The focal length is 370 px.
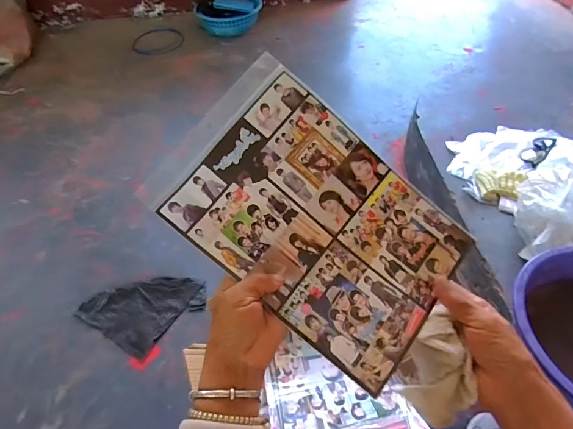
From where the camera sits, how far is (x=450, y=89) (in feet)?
3.606

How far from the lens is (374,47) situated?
164.0 centimetres

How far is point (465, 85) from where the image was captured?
1.126 metres

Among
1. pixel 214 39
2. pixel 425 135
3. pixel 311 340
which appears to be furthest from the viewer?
pixel 214 39

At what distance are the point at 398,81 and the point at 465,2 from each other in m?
0.911

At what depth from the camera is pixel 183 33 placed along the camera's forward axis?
1.864 m

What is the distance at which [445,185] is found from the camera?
2.937 ft

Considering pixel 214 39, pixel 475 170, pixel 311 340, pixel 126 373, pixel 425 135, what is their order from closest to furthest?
pixel 311 340
pixel 126 373
pixel 475 170
pixel 425 135
pixel 214 39

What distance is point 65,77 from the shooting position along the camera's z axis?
62.93 inches

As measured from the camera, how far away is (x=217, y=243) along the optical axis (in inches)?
13.30

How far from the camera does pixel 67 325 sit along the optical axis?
0.861 meters

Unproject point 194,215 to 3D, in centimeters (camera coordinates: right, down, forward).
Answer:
(-8.6, 0.1, 33.9)

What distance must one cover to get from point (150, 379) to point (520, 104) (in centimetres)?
119.5

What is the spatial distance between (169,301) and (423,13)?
188.8cm

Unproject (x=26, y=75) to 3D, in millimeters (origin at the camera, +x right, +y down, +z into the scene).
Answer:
(-1228, -658, 1677)

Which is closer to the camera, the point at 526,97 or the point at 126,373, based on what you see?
the point at 126,373

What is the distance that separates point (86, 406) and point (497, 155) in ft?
3.624

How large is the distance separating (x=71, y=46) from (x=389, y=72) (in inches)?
60.31

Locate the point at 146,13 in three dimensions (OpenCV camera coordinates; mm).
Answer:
(-795, -1141, 2050)

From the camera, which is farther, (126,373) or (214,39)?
(214,39)

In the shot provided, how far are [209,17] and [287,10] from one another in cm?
47.6

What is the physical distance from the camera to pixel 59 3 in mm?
1984

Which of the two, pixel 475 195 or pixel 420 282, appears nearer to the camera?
pixel 420 282
